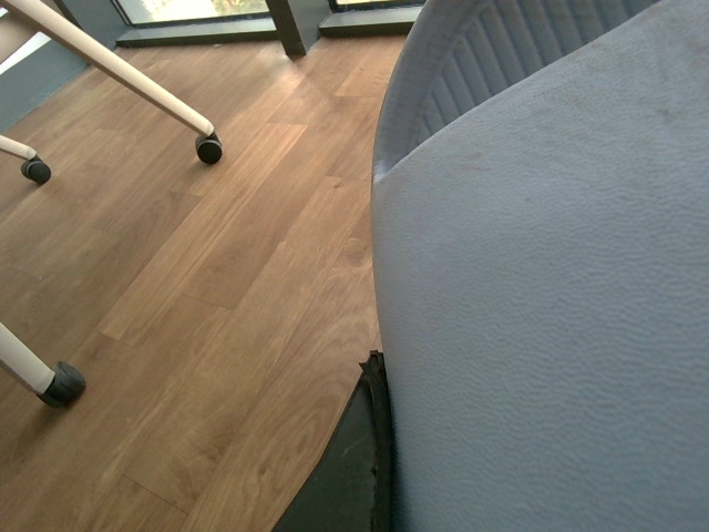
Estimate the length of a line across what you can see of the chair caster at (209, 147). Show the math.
True span ≈ 5.7 cm
Edge pixels: (207, 137), (213, 163)
Span in the image = sqrt((213 - 207)^2 + (163 - 137)^2) = 27 px
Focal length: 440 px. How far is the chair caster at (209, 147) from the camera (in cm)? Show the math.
Depth = focal length * true span / span in the image = 440 * 5.7 / 27 = 92.9 cm
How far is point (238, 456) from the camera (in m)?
0.545
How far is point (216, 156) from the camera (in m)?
0.961
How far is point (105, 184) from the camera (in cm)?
102.0
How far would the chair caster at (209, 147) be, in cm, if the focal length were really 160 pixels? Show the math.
Depth = focal length * true span / span in the image = 160 * 5.7 / 27 = 33.8 cm
